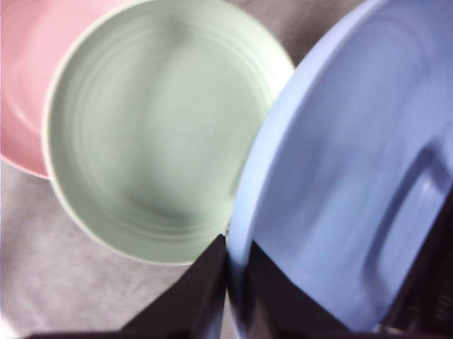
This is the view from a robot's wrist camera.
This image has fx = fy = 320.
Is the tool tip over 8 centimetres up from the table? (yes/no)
yes

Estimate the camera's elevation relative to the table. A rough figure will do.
The camera is at 29 centimetres.

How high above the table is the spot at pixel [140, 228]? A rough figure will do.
Its height is 9 centimetres.

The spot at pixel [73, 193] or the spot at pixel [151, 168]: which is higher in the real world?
It's the spot at pixel [73, 193].

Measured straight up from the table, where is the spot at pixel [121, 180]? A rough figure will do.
Its height is 11 centimetres.

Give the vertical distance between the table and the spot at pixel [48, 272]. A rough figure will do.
It's 0 centimetres up.

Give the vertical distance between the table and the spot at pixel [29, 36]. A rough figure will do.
It's 12 centimetres up.

